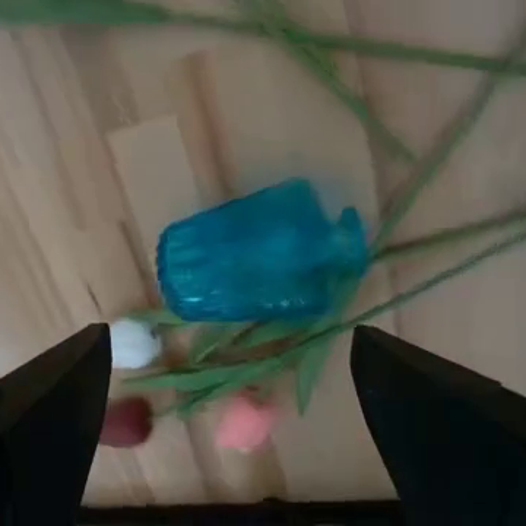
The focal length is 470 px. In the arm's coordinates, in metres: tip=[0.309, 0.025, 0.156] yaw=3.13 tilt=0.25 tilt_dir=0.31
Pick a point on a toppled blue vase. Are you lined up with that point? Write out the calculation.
Toppled blue vase: at (259, 250)
Going straight down, the gripper lands at: (286, 182)
Gap right in the picture ≈ -0.009 m
Gap up in the picture ≈ -0.026 m
Picture right, in the arm's axes = (cos(yaw), sin(yaw)) = (cos(3.13), sin(3.13)) = (-1.000, 0.012)
Picture up, in the arm's axes = (-sin(yaw), cos(yaw)) = (-0.012, -1.000)
Move = gap right × picture right + gap up × picture up = -0.009 × (-1.000, 0.012) + (-0.026) × (-0.012, -1.000) = (0.009, 0.026) m
Goal = tip + move = (0.309, 0.025) + (0.009, 0.026) = (0.318, 0.051) m
Length of the move = √(0.009² + 0.026²) = 0.028 m
Lined up (within 0.02 m)? 0.028 ≥ 0.02, so no
